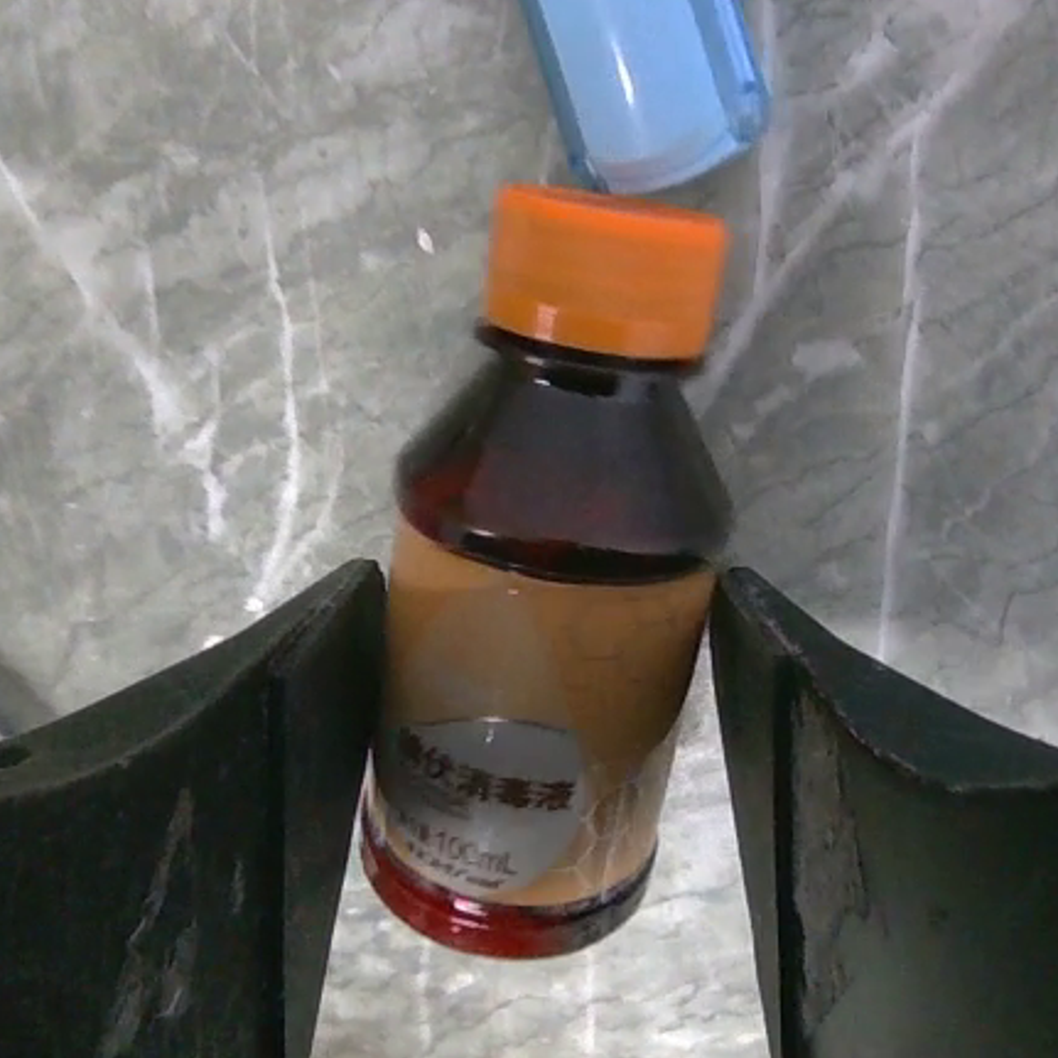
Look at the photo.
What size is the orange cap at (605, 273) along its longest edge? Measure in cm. 2.8 cm.
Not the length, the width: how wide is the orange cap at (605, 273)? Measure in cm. 1.9 cm.
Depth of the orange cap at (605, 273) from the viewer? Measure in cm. 11.1 cm.
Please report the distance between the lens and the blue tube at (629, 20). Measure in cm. 11.9 cm.
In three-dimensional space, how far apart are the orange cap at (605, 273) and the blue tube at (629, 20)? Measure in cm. 3.4 cm.
